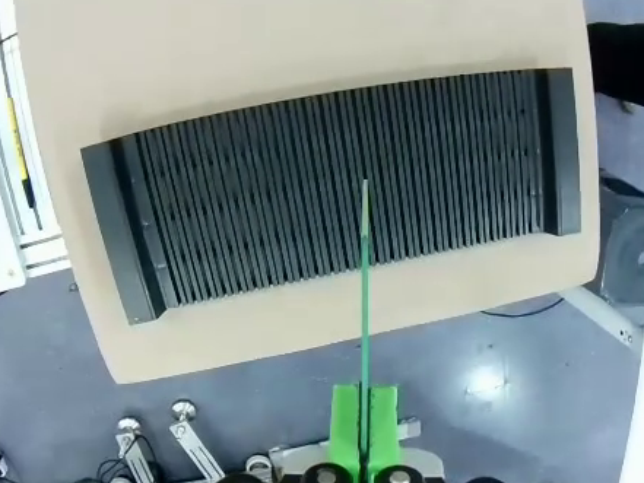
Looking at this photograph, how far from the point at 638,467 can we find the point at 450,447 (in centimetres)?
110.5

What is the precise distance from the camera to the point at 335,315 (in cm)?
56.3

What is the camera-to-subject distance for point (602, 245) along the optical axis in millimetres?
1129

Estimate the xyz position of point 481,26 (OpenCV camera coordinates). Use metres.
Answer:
(0.162, -0.226, 0.496)

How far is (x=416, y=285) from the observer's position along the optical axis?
56.5 centimetres

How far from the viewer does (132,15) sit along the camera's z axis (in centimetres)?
45.5

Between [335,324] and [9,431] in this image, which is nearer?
[335,324]

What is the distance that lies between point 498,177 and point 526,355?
4.493 feet

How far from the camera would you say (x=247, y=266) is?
1.694ft

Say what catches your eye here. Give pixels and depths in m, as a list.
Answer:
- long black slotted rack (340, 190): 0.508 m

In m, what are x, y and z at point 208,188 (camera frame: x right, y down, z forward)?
(-0.109, -0.051, 0.492)

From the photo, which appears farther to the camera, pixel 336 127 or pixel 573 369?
pixel 573 369

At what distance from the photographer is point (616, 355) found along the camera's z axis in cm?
174.9

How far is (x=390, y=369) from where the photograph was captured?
1.649m

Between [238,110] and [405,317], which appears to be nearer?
[238,110]

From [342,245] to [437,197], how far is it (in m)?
0.108

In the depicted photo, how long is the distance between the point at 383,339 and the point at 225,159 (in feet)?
4.018

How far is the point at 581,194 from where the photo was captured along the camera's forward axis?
0.556 m
